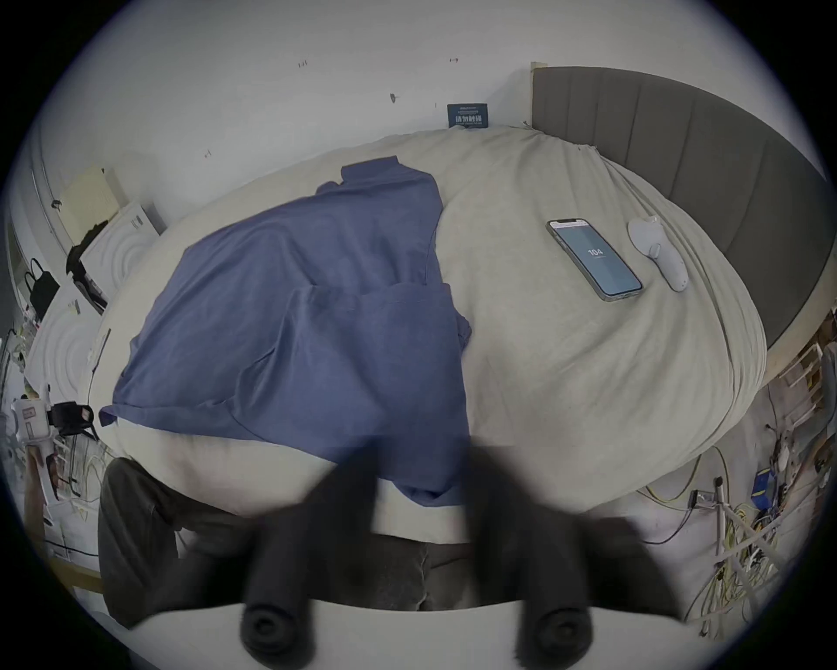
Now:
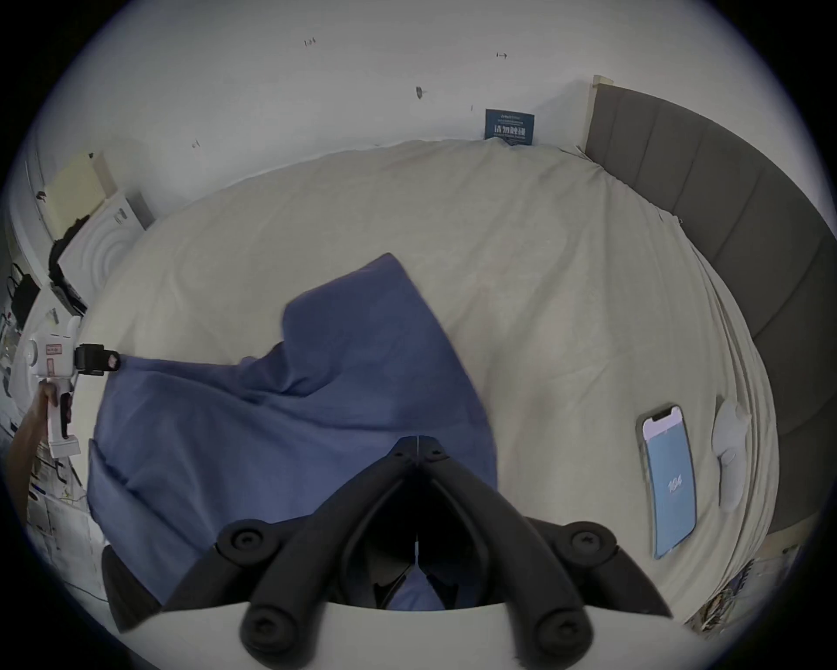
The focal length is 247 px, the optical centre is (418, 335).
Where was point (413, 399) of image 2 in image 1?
[396, 221]
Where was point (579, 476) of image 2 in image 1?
[502, 240]
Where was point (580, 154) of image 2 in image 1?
[526, 127]
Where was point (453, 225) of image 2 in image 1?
[418, 167]
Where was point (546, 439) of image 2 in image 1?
[475, 226]
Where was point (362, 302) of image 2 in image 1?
[366, 197]
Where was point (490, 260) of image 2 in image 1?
[440, 176]
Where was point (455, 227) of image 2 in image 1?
[420, 168]
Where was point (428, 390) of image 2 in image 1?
[404, 217]
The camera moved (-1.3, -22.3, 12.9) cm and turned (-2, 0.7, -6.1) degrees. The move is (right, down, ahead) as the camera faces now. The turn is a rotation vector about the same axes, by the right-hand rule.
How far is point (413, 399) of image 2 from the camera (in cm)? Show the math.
In image 1: (396, 221)
Lens distortion: too large to triangulate
Estimated depth ≈ 18.7 cm
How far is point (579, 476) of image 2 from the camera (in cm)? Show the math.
In image 1: (502, 240)
Lens distortion: too large to triangulate
Estimated depth ≈ 14.5 cm
